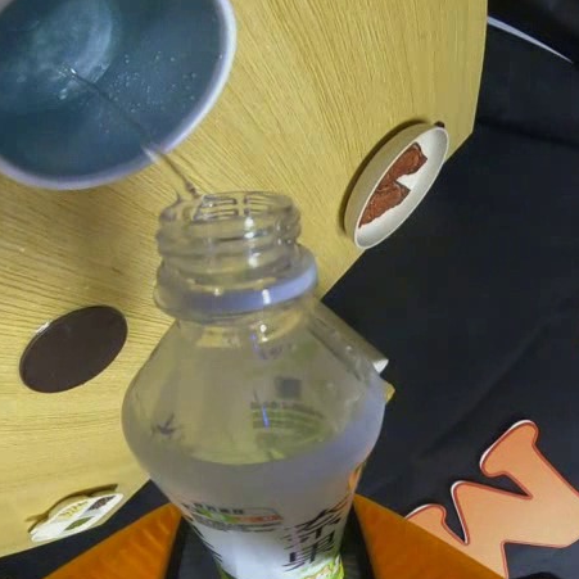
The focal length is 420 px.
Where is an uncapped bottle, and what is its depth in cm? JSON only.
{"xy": [256, 410], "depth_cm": 8.0}
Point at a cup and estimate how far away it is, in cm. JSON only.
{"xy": [81, 64], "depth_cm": 13.7}
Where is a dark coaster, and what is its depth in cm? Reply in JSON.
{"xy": [73, 348], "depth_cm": 35.4}
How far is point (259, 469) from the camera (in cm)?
7.8
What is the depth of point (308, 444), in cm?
7.9
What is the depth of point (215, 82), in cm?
13.0
